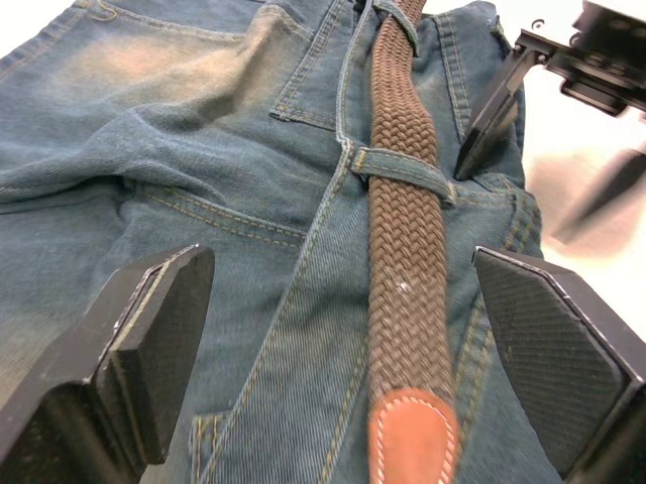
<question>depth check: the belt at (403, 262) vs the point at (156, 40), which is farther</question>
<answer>point at (156, 40)</answer>
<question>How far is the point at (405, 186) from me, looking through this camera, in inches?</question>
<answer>7.1</answer>
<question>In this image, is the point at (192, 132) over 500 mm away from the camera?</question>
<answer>No.</answer>
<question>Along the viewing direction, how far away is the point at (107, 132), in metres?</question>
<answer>0.190</answer>
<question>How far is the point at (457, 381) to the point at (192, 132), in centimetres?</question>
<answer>17.6</answer>
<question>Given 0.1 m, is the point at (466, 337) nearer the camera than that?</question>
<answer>No.</answer>
